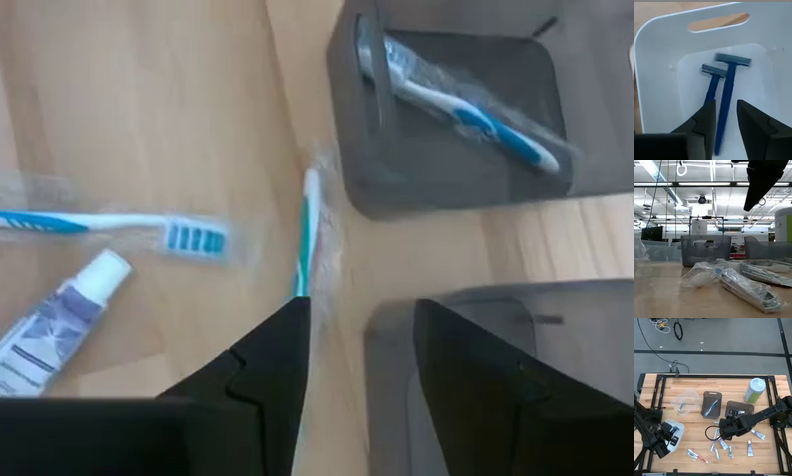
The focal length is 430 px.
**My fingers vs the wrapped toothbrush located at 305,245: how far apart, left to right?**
2.4cm to the left

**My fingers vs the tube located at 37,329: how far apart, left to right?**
13.7cm to the left

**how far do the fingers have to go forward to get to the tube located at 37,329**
6.2cm

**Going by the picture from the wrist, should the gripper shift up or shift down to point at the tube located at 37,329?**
Down

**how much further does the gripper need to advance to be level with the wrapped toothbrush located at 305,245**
12.5cm

